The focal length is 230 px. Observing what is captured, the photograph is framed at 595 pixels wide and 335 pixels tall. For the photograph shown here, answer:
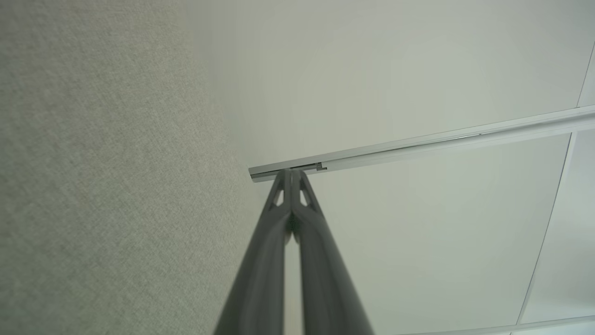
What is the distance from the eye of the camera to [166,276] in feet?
0.635

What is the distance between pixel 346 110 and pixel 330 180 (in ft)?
0.807

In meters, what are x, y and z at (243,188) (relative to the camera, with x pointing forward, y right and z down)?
(0.394, -0.092, 0.049)

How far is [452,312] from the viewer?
3.562 feet

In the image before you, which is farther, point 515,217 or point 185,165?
point 515,217

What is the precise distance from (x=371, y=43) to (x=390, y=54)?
5.9 centimetres

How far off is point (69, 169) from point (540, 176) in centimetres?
114.0

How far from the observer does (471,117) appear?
0.665 metres

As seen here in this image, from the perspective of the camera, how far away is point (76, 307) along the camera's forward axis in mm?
128

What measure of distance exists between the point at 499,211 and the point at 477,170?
219 mm

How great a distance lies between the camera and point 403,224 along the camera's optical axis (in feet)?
2.807

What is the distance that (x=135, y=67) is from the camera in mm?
208

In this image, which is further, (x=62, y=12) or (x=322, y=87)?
(x=322, y=87)

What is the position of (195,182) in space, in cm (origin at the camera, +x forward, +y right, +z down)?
(25.9, -11.6, 2.6)

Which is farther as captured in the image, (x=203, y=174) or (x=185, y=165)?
(x=203, y=174)

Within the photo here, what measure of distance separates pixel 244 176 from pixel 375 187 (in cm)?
53.5

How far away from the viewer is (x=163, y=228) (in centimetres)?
20.1

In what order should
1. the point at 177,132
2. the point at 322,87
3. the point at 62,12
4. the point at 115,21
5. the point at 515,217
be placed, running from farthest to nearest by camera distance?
the point at 515,217
the point at 322,87
the point at 177,132
the point at 115,21
the point at 62,12

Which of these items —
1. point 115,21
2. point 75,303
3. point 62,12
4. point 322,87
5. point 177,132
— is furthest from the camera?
point 322,87

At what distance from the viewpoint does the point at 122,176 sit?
173mm

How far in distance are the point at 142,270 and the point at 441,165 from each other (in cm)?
82.5

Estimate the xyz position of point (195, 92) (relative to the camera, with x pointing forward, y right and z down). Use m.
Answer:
(0.308, -0.138, -0.091)

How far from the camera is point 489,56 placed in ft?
1.935
